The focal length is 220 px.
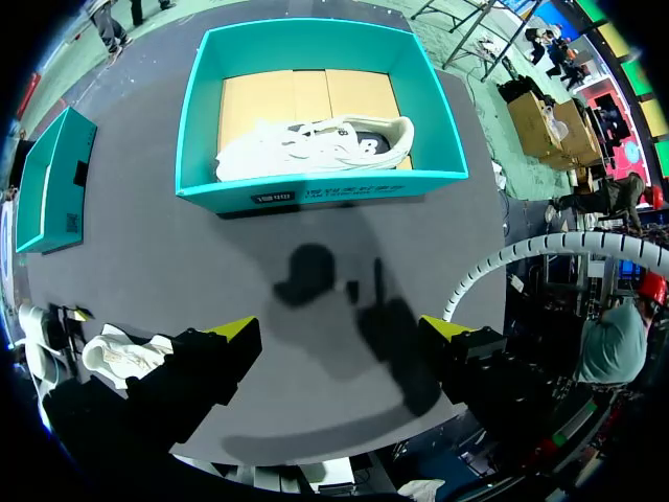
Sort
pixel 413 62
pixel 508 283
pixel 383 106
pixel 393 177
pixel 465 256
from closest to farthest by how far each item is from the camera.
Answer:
pixel 393 177 < pixel 413 62 < pixel 383 106 < pixel 465 256 < pixel 508 283

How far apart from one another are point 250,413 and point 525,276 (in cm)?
222.9

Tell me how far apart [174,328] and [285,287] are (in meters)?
0.237

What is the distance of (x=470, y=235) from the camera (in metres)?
0.426

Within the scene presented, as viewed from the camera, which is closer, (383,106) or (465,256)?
(383,106)

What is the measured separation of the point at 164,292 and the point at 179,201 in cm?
16.4

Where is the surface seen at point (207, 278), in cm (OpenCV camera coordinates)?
(-21.8, 6.3, 31.7)

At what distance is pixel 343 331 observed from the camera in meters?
0.362

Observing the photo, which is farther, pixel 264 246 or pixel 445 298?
pixel 445 298

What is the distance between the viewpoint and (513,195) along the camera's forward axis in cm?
145.3

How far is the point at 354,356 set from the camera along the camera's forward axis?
14.36 inches

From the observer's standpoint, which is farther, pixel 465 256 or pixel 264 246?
pixel 465 256

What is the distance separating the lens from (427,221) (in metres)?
0.401

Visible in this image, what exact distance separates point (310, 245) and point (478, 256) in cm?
36.9

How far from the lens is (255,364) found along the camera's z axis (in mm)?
327

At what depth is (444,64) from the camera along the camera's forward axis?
1344 mm

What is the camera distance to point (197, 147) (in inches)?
9.03

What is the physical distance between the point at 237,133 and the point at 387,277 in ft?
1.202

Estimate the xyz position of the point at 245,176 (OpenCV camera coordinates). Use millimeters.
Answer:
(-123, -84, 263)

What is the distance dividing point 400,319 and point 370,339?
6.8cm

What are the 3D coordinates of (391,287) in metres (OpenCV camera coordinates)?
(0.093, 0.083, 0.382)

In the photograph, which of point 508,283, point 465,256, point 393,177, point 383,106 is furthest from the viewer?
point 508,283

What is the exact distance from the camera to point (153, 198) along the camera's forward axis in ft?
0.967
